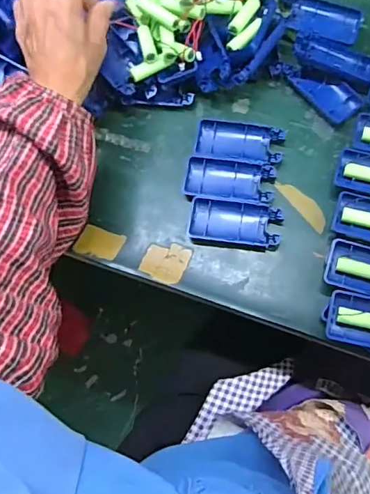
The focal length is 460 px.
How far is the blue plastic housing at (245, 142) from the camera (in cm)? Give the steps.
Edges: (195, 143), (282, 155)
Physical size ≈ 9.4 cm
Size in pixels = √((282 - 195)² + (155 - 143)²) = 88 px
Depth = focal length × physical size / size in pixels = 460 × 9.4 / 88 = 49.1 cm
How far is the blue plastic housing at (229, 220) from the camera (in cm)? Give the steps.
Edges: (188, 222), (280, 235)
Physical size ≈ 9.4 cm
Size in pixels = √((280 - 188)² + (235 - 222)²) = 93 px
Depth = focal length × physical size / size in pixels = 460 × 9.4 / 93 = 46.5 cm
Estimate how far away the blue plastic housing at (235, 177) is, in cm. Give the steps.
Edges: (186, 171), (273, 181)
Physical size ≈ 9.2 cm
Size in pixels = √((273 - 186)² + (181 - 171)²) = 88 px
Depth = focal length × physical size / size in pixels = 460 × 9.2 / 88 = 48.1 cm
